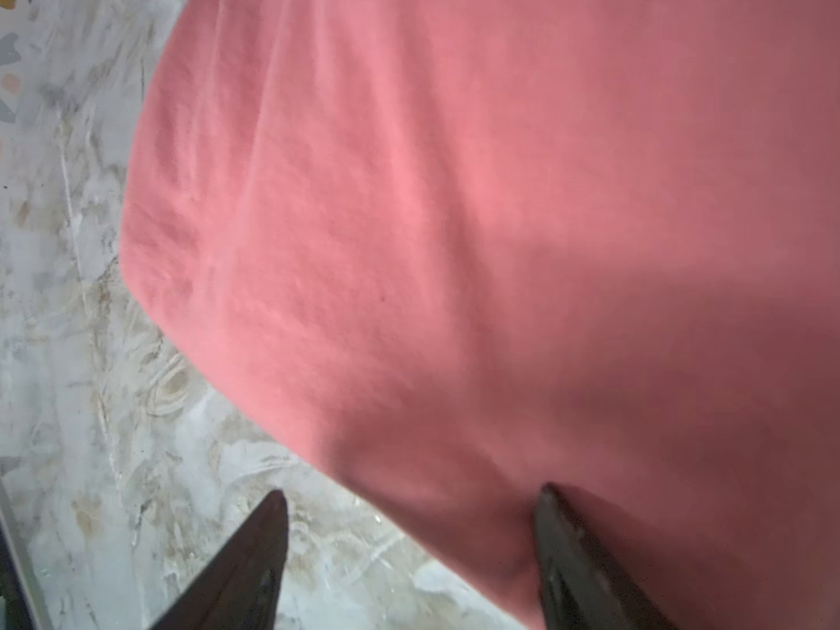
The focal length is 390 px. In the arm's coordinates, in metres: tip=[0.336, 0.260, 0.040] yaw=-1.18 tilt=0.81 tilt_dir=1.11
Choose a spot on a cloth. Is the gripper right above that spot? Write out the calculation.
Cloth: pixel (544, 216)
Spot straight below the gripper: (422, 499)
Gap right in the picture ≈ 0.034 m
Gap up in the picture ≈ 0.064 m
Picture right, in the arm's axes = (cos(yaw), sin(yaw)) = (cos(-1.18), sin(-1.18)) = (0.381, -0.925)
Picture up, in the arm's axes = (-sin(yaw), cos(yaw)) = (0.925, 0.381)
Move = gap right · picture right + gap up · picture up = 0.034 · (0.381, -0.925) + 0.064 · (0.925, 0.381) = (0.072, -0.007) m
Goal = tip + move = (0.336, 0.260) + (0.072, -0.007) = (0.408, 0.253) m
Length of the move = √(0.072² + (-0.007)²) = 0.072 m
Lined up (within 0.02 m)? 0.072 ≥ 0.02, so no
